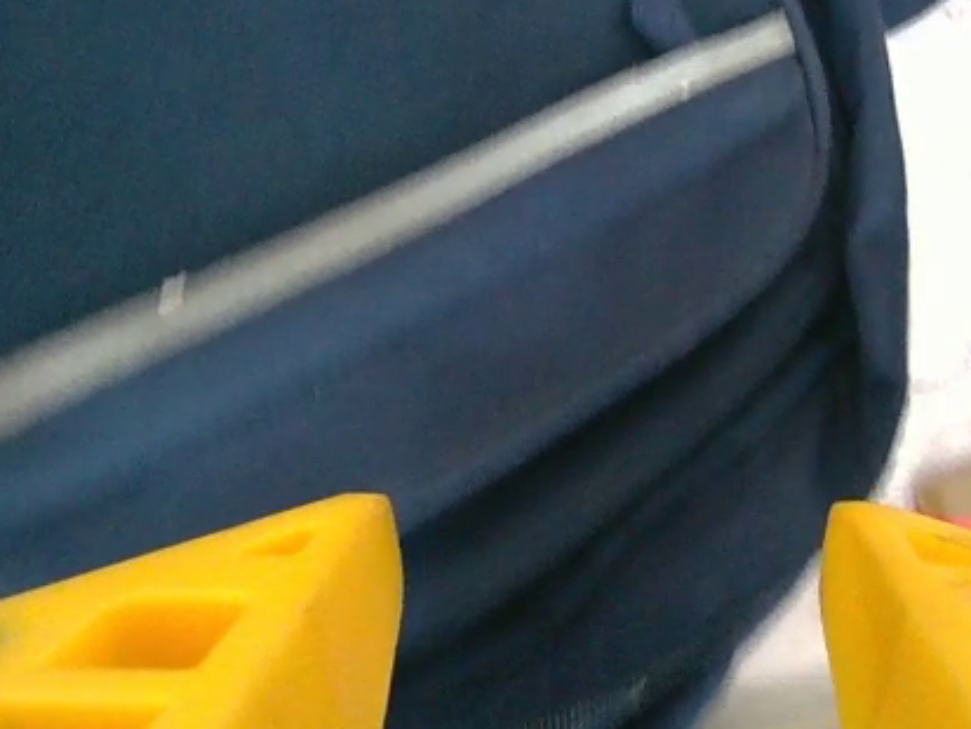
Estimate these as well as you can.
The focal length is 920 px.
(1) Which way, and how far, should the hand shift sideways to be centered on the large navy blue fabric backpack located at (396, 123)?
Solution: left: 0.049 m
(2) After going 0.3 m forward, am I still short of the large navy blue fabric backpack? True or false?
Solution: false
